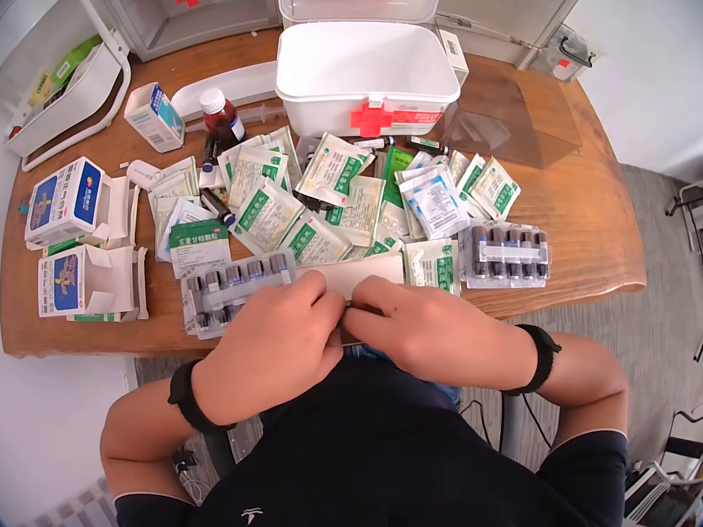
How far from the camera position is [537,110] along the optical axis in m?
0.40

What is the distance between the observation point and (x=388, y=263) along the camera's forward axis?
25.5cm

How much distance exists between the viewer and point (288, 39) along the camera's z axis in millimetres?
266

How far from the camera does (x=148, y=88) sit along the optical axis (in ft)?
0.79

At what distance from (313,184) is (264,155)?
72 mm

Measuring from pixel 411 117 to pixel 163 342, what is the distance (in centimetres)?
42.8

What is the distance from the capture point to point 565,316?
107.0 centimetres

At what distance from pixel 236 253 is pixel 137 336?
0.636 feet

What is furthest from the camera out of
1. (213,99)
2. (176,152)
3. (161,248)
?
(176,152)

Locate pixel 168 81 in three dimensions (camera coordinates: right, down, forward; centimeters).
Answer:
(-34.5, -34.1, 37.1)

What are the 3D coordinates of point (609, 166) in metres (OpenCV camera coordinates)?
(0.555, -0.206, 0.397)

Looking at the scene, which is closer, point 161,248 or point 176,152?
point 161,248

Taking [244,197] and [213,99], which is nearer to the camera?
[213,99]

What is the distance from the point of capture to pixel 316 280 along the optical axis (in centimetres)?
22.5

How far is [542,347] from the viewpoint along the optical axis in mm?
194

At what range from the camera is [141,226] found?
0.33m

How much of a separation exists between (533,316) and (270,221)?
1.23 metres

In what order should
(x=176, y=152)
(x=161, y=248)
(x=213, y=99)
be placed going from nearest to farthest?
1. (x=213, y=99)
2. (x=161, y=248)
3. (x=176, y=152)

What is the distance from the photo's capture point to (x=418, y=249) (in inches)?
12.82

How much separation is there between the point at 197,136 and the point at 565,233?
23.92 inches

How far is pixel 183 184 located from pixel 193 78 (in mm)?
249

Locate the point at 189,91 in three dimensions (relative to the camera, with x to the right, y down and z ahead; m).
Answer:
(-0.271, -0.286, 0.356)
